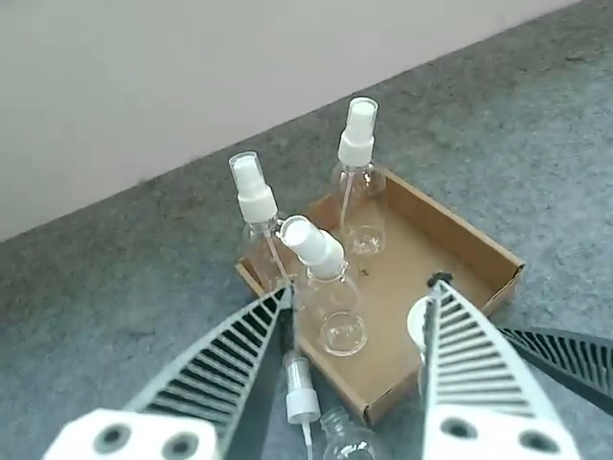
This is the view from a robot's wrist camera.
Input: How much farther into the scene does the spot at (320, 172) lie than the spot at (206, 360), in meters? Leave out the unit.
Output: 0.329
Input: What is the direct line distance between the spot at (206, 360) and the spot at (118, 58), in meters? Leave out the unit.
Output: 0.378
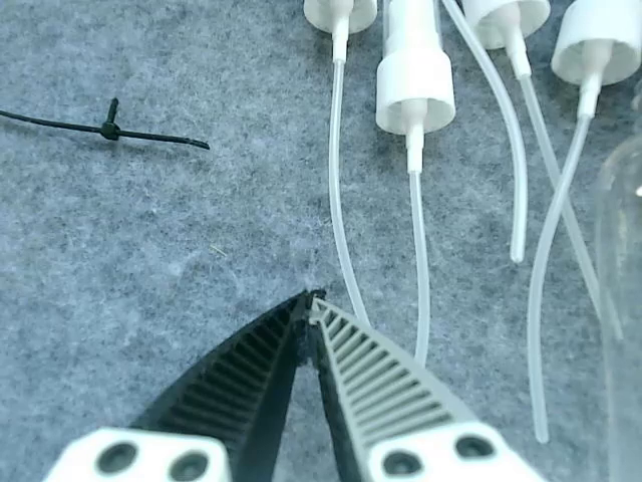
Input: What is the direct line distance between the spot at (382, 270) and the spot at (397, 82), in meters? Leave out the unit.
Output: 0.055
